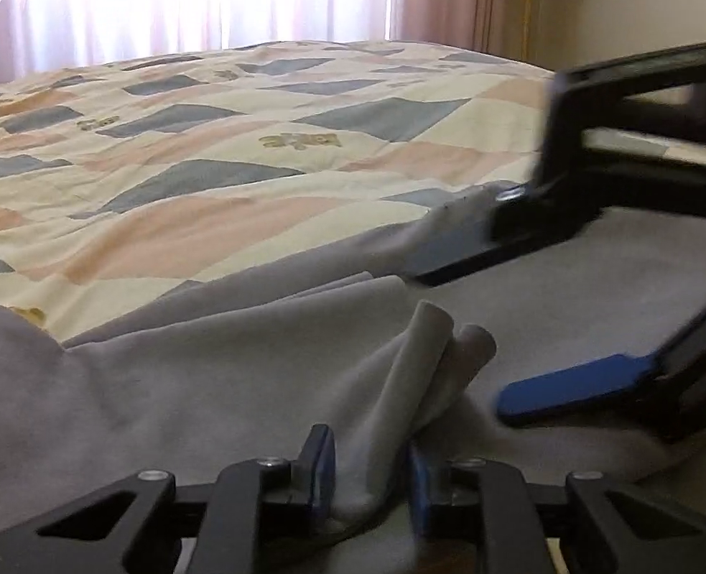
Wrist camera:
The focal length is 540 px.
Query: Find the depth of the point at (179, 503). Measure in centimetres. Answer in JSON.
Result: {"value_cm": 8.9}
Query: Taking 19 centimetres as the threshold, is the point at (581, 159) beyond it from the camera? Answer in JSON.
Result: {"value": false}
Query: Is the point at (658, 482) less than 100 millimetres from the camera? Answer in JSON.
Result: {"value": false}
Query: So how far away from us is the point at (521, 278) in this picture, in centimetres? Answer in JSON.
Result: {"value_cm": 26.6}
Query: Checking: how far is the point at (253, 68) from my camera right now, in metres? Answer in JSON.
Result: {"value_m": 1.053}
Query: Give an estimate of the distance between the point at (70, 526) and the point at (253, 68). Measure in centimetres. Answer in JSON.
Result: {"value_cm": 111.2}
